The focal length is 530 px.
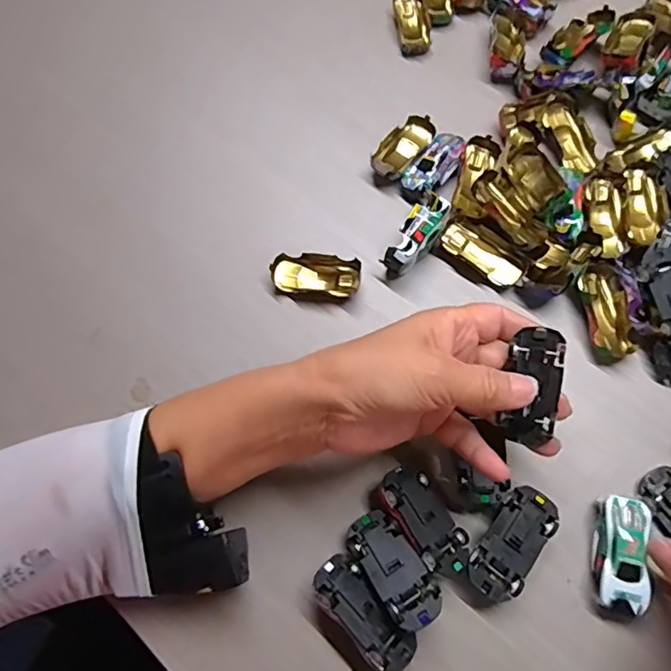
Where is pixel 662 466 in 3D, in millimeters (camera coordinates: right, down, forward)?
(202, 81, 330)

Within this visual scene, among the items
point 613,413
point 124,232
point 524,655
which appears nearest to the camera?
point 524,655

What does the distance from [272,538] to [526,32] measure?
46.3 cm

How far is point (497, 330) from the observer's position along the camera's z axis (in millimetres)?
309

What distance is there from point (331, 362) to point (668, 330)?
23.2 cm

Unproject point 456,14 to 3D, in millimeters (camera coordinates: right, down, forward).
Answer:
(111, -294, 490)

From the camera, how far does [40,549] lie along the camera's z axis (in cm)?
27.2

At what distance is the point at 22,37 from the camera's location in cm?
99.9

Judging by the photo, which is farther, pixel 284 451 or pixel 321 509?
pixel 321 509

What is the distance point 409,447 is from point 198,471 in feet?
0.45

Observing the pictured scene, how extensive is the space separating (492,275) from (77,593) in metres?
0.33

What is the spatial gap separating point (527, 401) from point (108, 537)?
230mm

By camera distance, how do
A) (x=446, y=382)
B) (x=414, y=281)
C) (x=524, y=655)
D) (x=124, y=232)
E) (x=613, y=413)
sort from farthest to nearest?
(x=124, y=232)
(x=414, y=281)
(x=613, y=413)
(x=524, y=655)
(x=446, y=382)

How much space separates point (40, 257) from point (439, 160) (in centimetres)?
102.4

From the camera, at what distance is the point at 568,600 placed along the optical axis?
0.31 metres

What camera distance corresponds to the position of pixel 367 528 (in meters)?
0.31

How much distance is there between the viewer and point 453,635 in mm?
308

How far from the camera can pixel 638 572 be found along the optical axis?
11.70 inches

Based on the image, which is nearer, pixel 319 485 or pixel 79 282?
pixel 319 485

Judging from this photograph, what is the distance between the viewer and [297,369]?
279 millimetres

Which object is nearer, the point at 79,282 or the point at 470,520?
the point at 470,520

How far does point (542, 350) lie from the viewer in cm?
30.1

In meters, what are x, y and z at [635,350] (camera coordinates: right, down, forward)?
(0.202, 0.010, 0.360)
